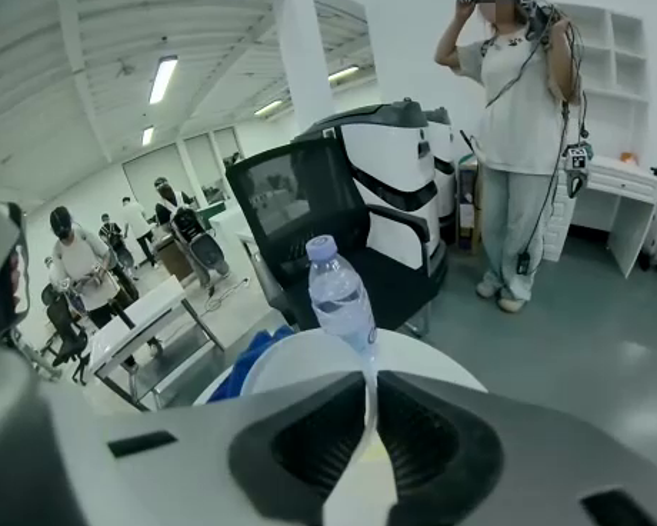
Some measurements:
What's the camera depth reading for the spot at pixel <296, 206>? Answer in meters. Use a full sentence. As far as I can tell, the spot at pixel <296, 206> is 0.83m from the camera.
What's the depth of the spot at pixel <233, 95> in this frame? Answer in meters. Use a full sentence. As far as I can tell, the spot at pixel <233, 95> is 3.77m from the camera.
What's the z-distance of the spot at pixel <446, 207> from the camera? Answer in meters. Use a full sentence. The distance from the camera to the spot at pixel <446, 207> is 1.44m.
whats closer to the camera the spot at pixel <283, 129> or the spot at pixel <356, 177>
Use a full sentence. In this photo, of the spot at pixel <283, 129> and the spot at pixel <356, 177>, the one closer to the camera is the spot at pixel <356, 177>.
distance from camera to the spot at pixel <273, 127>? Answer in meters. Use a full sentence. Along the camera's viewing axis, the spot at pixel <273, 127> is 5.42m out.
